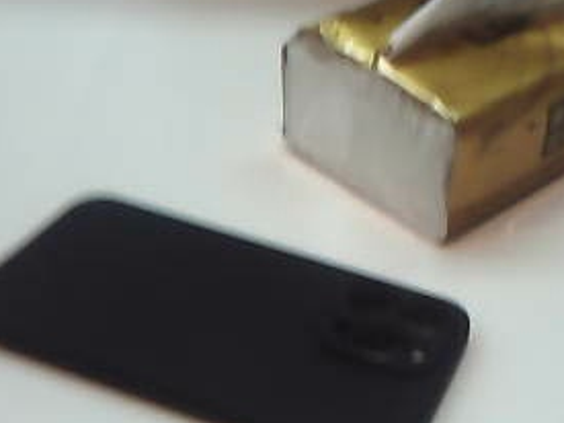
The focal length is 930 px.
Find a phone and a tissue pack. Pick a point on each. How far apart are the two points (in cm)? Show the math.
Phone: pixel (318, 358), depth ≈ 30.2 cm
Tissue pack: pixel (448, 130), depth ≈ 33.9 cm
Offset in the image plane ≈ 9.0 cm
Depth offset = 33.9 - 30.2 = 3.7 cm
Total distance = √(offset in the image plane² + depth offset²) = √(9.0² + 3.7²) = 9.7 cm
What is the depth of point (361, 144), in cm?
37.7
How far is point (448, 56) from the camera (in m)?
0.368
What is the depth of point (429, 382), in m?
0.298
